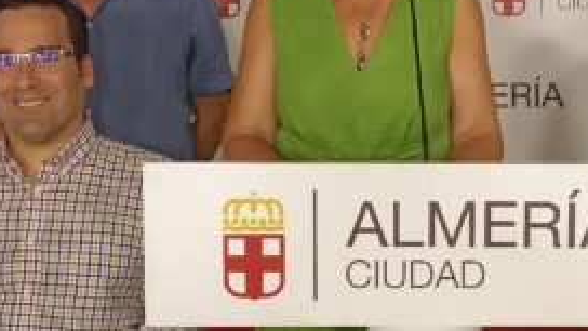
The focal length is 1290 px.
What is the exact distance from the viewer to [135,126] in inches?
118

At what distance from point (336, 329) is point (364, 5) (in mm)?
536

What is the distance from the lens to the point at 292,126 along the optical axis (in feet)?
7.05

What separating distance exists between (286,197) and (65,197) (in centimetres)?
91

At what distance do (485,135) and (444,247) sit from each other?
0.63 metres

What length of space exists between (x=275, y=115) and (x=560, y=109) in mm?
1751

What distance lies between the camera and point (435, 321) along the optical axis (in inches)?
60.8

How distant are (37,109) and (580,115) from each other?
1.91 m

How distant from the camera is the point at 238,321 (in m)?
1.55

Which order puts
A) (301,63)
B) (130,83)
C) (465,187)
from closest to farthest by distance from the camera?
1. (465,187)
2. (301,63)
3. (130,83)

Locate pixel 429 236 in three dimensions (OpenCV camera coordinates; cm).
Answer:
(16, 8, 152)

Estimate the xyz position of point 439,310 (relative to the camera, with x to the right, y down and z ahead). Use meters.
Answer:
(0.17, 0.17, 1.54)

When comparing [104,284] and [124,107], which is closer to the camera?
[104,284]

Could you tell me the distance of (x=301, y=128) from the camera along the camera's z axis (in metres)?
2.14

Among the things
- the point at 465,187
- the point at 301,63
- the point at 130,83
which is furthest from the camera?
the point at 130,83

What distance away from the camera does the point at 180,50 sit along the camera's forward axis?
9.97 feet

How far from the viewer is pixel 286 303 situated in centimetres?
154

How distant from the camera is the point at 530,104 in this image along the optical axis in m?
3.74

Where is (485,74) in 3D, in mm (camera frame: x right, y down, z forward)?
(322, -153, 2148)

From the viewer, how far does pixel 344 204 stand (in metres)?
1.52

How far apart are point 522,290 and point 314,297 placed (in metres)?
0.25

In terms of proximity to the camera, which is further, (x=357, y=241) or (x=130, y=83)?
(x=130, y=83)

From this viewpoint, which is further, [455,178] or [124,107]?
[124,107]
